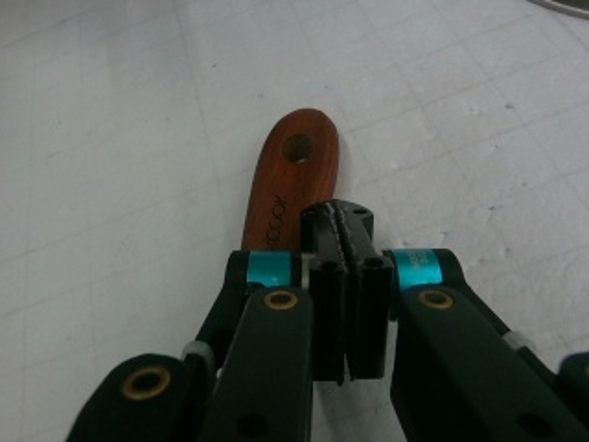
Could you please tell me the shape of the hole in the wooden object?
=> Round
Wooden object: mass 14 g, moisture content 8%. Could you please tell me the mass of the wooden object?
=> 14 g
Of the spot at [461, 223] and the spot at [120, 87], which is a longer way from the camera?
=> The spot at [120, 87]
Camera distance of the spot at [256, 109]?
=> 14.4cm
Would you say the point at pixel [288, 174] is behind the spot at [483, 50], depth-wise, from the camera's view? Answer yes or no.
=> No
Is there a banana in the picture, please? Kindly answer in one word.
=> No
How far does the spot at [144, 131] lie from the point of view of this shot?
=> 15.1cm
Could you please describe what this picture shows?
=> A black robotic gripper with teal parts is positioned over a brown wooden handle-like object with a hole near its end, lying on a pale surface marked with faint lines.
